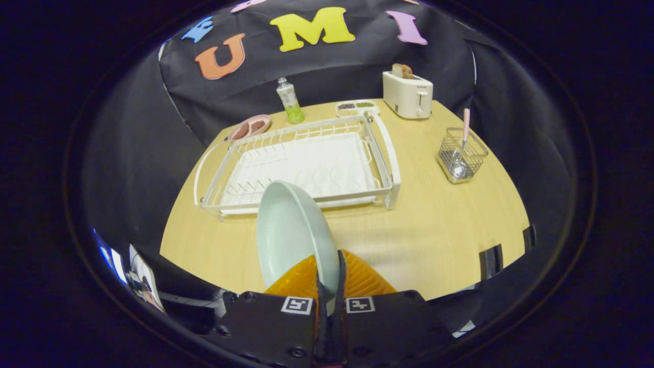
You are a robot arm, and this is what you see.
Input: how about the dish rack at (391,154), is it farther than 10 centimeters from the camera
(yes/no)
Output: Yes.
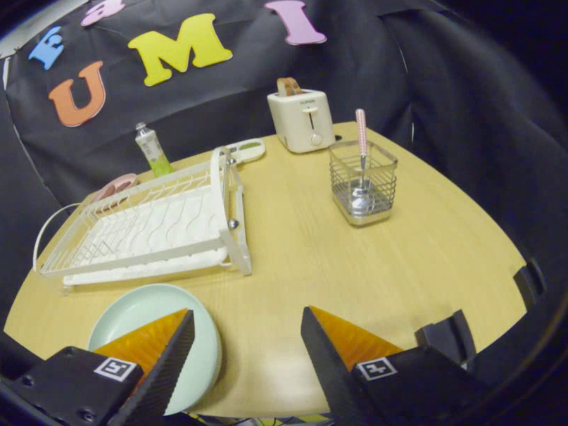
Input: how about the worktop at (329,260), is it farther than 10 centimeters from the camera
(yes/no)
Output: Yes.
